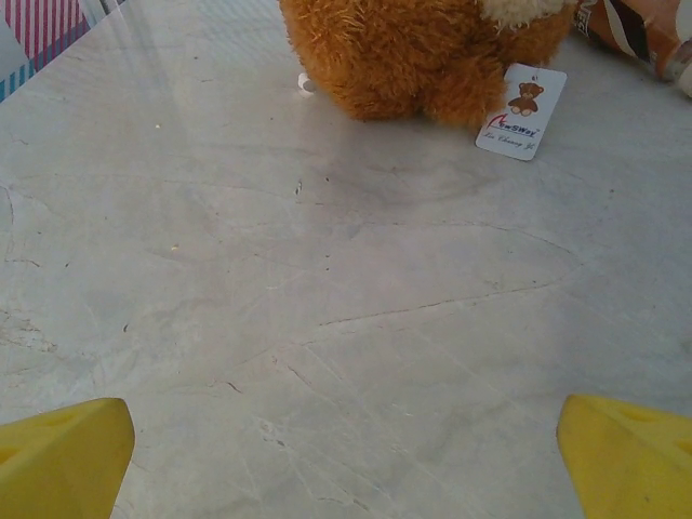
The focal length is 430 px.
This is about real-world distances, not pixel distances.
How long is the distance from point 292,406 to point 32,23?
408 mm

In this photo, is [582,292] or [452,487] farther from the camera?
[582,292]

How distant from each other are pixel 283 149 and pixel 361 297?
110 mm

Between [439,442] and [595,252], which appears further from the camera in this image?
[595,252]

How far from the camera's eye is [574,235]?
19.5 cm

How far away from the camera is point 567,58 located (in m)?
0.30

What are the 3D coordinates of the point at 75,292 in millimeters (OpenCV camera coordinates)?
(-115, 14, 183)

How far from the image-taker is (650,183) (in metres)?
0.22

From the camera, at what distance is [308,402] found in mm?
150

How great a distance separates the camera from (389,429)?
143mm

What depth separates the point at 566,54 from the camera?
0.996ft

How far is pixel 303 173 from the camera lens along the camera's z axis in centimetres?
22.9

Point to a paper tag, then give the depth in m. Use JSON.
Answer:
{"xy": [521, 111], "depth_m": 0.234}

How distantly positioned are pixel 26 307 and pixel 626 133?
0.32m

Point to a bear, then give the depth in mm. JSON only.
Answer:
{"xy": [422, 49], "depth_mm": 213}

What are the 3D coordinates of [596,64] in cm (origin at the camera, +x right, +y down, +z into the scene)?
(17.9, -13.7, 29.4)

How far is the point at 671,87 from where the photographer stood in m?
0.27

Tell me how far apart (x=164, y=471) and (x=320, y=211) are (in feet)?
0.42
